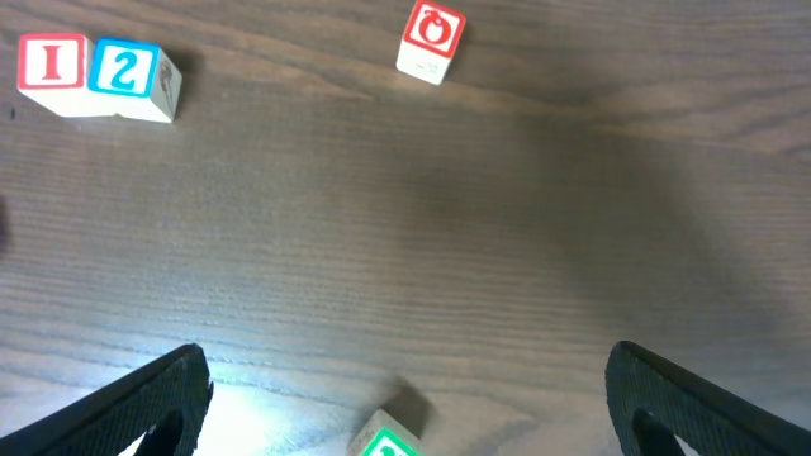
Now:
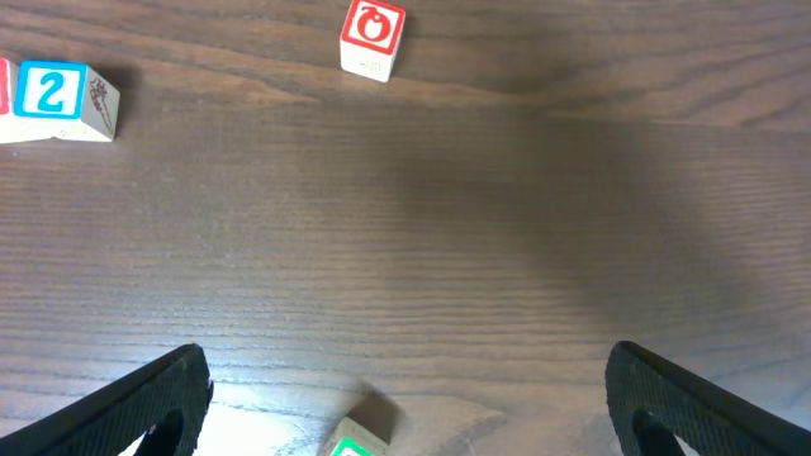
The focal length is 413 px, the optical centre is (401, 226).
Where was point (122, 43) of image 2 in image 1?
[187, 29]
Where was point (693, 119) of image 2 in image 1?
[734, 143]
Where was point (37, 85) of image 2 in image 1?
[111, 63]
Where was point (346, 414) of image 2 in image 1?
[380, 406]
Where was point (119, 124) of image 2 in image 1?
[180, 106]
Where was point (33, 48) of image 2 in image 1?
[103, 28]
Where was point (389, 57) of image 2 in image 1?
[447, 60]
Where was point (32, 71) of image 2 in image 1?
[108, 49]
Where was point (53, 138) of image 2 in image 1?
[116, 115]
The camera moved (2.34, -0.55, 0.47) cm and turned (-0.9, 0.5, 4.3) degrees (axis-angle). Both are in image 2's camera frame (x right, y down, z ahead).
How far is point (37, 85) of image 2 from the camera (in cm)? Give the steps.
Same point in image 1: (111, 63)
Lens distortion: small
Corrected for the turn = (111, 63) rotated by (0.9, -0.5, -4.3) degrees = (92, 77)
Shift in x = 92 − 37 = 55 px
Pixels from centre = 92 − 401 = -309 px
Depth = (focal length × move right − pixels from centre × move ahead) ÷ shift = (413 × 2.34 − (-309) × 0.47) ÷ 55 = (966.42 − (-145.23)) ÷ 55 = 1111.65 ÷ 55 = 20.2 cm
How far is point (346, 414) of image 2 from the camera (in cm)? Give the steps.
Same point in image 1: (380, 406)
Lens distortion: small
Corrected for the turn = (380, 406) rotated by (0.9, -0.5, -4.3) degrees = (390, 400)
Shift in x = 390 − 346 = 44 px
Pixels from centre = 390 − 401 = -11 px
Depth = (focal length × move right − pixels from centre × move ahead) ÷ shift = (413 × 2.34 − (-11) × 0.47) ÷ 44 = (966.42 − (-5.17)) ÷ 44 = 971.59 ÷ 44 = 22.1 cm
